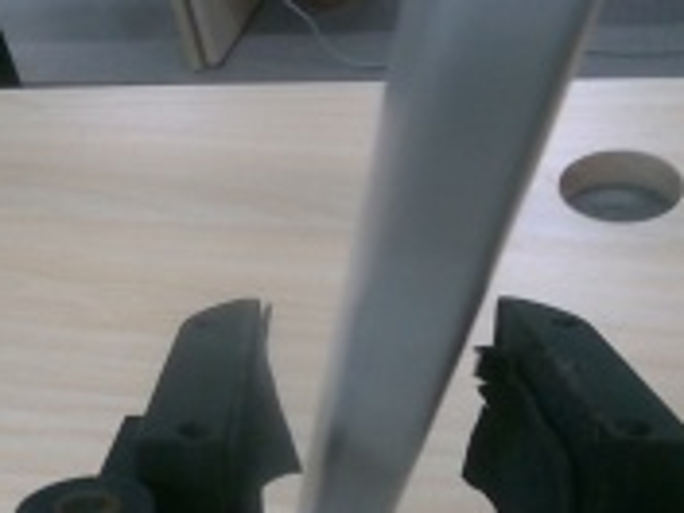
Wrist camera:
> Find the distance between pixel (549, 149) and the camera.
about 15.4 inches
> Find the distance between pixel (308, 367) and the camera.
about 12.3 inches
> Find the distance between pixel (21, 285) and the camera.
about 14.6 inches
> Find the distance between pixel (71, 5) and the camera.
about 86.2 inches
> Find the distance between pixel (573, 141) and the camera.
about 15.5 inches
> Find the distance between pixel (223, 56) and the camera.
about 72.9 inches
